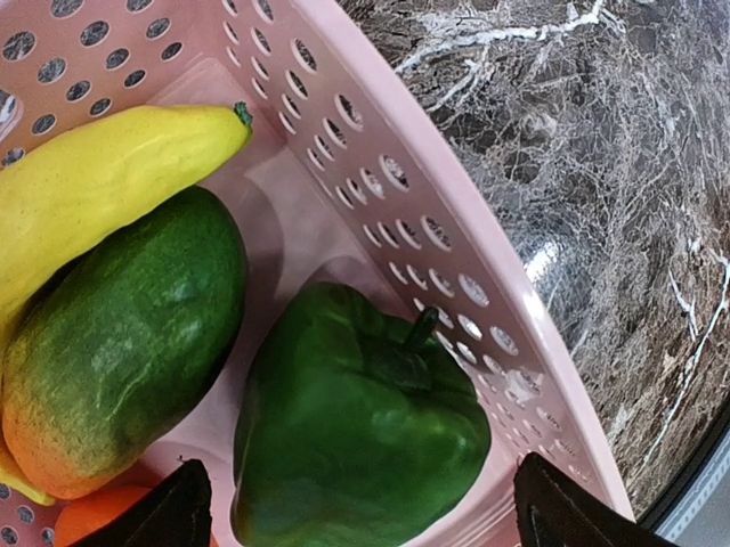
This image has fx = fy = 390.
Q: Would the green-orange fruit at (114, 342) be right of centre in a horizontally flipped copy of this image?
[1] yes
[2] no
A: [1] yes
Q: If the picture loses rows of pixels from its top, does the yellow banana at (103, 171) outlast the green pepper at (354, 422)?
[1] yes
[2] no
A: [2] no
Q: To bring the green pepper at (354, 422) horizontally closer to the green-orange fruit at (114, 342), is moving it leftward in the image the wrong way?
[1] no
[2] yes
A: [1] no
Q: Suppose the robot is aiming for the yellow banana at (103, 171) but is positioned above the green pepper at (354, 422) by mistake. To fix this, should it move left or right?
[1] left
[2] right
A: [1] left
